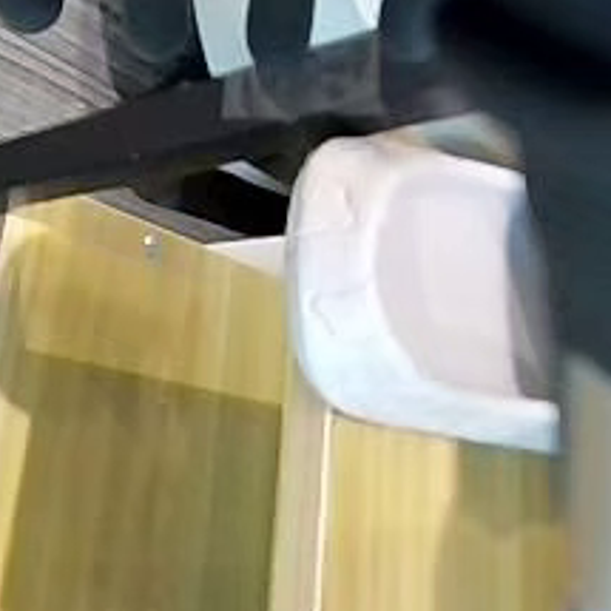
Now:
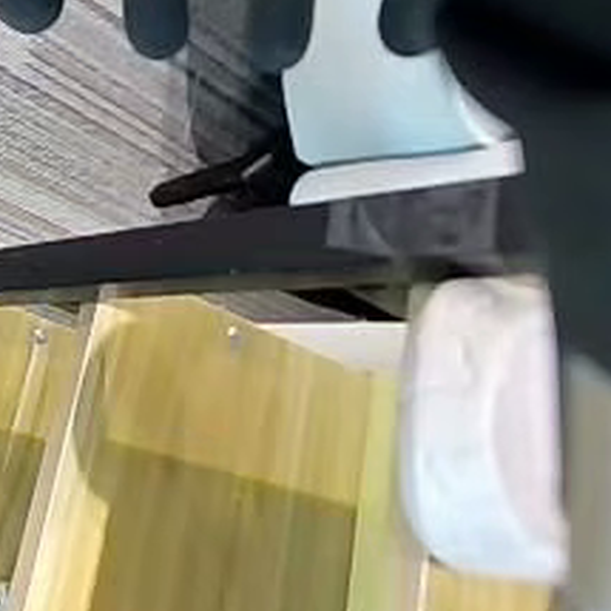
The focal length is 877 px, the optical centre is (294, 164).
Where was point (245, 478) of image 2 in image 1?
[169, 383]
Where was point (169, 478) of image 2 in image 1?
[90, 385]
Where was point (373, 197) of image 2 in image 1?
[265, 63]
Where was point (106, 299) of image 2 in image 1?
[16, 208]
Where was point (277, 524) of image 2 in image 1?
[202, 425]
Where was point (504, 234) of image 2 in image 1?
[390, 90]
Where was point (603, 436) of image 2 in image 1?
on the gripper
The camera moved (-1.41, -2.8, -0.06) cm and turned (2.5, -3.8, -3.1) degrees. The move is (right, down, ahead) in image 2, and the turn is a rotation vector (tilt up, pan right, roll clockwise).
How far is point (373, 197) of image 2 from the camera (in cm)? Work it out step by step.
In image 1: (265, 63)
Lens distortion: small
Corrected for the turn = (265, 63) rotated by (-2.5, 3.8, 3.1) degrees = (328, 102)
Parallax in y = 102 − 197 = -95 px
Pixels from centre = 102 − 164 = -62 px
Depth = (focal length × move down − pixels from centre × move ahead) / parallax = (877 × (-2.8) − (-62) × (-0.06)) / (-95) = (-2455.6 − 3.72) / (-95) = -2459.32 / (-95) = 25.9 cm
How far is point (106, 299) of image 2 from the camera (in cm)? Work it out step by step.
In image 1: (16, 208)
Lens distortion: small
Corrected for the turn = (16, 208) rotated by (-2.5, 3.8, 3.1) degrees = (75, 232)
Parallax in y = 232 − 299 = -67 px
Pixels from centre = 232 − 164 = 68 px
Depth = (focal length × move down − pixels from centre × move ahead) / parallax = (877 × (-2.8) − 68 × (-0.06)) / (-67) = (-2455.6 − (-4.08)) / (-67) = -2451.52 / (-67) = 36.6 cm
